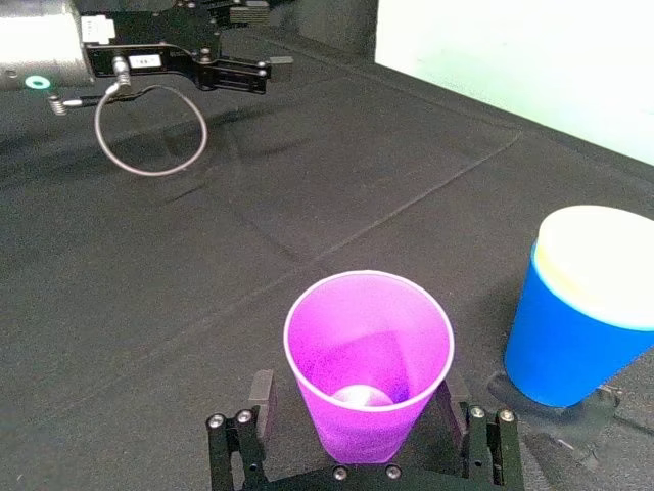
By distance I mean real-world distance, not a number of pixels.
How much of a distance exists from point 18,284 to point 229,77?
0.709 ft

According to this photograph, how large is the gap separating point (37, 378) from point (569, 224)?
295 mm

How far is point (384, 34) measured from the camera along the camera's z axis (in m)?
0.929

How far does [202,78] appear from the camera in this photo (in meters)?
0.310

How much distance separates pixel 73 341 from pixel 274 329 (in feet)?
0.412

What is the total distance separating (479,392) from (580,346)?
0.225 feet

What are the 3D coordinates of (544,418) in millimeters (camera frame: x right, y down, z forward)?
(113, 88, 211)

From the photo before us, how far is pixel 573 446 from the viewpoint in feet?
0.658

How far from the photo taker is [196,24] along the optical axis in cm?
31.4

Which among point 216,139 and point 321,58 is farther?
point 321,58

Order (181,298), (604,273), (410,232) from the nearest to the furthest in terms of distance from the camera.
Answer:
(604,273)
(181,298)
(410,232)

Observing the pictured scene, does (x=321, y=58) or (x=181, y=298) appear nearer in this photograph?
(x=181, y=298)

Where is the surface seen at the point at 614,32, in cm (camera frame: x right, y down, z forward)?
(41.7, -32.3, 58.7)

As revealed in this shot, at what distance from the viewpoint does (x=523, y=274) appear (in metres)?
0.288

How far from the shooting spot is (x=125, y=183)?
1.238 ft

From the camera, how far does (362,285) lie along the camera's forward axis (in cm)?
17.9

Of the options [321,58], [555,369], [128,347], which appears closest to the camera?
[555,369]

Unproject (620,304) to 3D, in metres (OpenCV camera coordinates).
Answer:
(0.110, 0.020, 0.151)

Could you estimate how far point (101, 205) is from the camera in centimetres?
35.3

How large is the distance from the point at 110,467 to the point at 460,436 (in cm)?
16.7

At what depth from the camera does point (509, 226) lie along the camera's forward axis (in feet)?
1.077

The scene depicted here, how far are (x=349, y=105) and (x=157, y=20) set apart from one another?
0.819 feet
